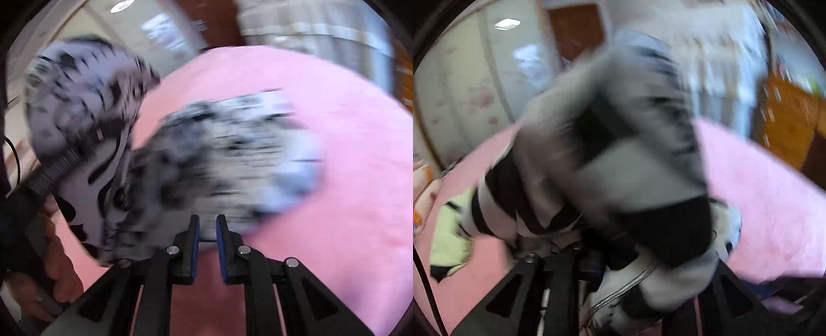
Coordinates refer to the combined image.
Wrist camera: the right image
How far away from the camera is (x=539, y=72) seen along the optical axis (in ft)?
4.612

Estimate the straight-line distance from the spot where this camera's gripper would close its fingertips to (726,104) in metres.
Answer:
0.872

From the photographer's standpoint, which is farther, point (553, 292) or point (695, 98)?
point (695, 98)

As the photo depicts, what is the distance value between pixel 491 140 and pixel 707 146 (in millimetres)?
1396

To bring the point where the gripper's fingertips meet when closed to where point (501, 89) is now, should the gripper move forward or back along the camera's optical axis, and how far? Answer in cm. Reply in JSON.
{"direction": "forward", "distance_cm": 110.4}

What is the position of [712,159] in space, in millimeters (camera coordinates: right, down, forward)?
(239, -41, 349)

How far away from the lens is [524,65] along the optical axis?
1257 millimetres

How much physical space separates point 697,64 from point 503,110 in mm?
1944

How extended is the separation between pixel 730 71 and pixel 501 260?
44.66 inches

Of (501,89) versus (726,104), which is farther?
(501,89)

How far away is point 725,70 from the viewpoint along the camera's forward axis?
0.554 meters

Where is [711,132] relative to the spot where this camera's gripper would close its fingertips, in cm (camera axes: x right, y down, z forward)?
(30.4, -17.5, 31.2)

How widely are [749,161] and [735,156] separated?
0.153ft

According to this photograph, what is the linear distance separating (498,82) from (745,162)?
215.7 cm

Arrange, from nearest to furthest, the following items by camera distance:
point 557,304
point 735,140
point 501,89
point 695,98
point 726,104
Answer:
1. point 557,304
2. point 735,140
3. point 726,104
4. point 695,98
5. point 501,89

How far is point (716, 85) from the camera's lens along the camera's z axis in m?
0.635

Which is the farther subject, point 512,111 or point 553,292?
point 512,111

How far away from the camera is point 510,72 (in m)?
1.202

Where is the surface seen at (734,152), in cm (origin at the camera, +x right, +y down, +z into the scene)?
(32.6, -6.5, 35.6)

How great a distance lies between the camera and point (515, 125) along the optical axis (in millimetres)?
1018

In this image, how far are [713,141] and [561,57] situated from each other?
2.341m

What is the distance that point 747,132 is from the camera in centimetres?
71.0

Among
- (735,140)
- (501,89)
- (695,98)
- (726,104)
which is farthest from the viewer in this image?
(501,89)

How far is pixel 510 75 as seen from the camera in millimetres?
1216

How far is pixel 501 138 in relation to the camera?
0.859m

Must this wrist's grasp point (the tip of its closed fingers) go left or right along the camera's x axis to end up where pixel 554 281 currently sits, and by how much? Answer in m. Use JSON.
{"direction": "left", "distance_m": 0.027}

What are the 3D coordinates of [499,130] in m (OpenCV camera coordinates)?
(-1.435, -0.542, 1.470)
